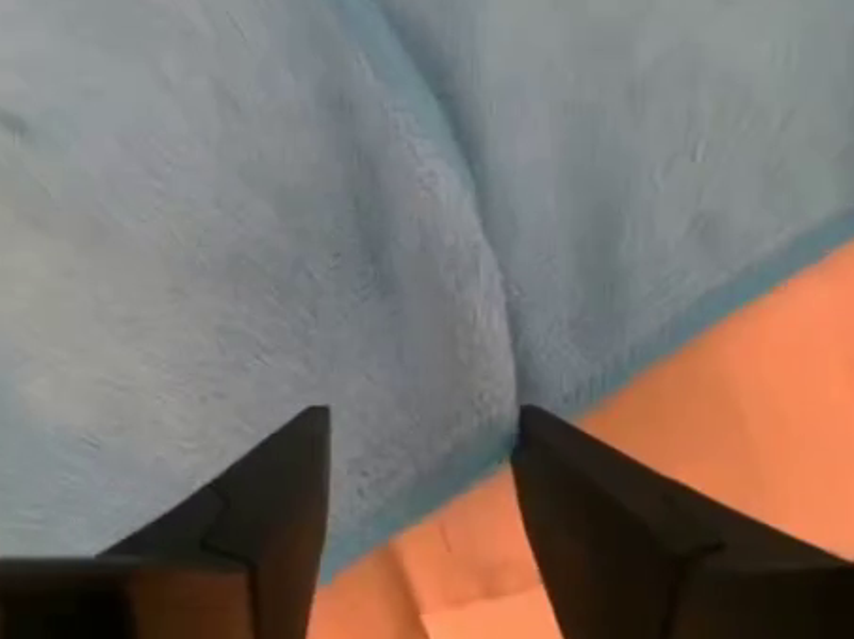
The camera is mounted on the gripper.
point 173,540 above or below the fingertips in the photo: below
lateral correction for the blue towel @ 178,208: left
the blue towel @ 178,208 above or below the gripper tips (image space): above
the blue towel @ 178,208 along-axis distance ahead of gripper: 0.036 m
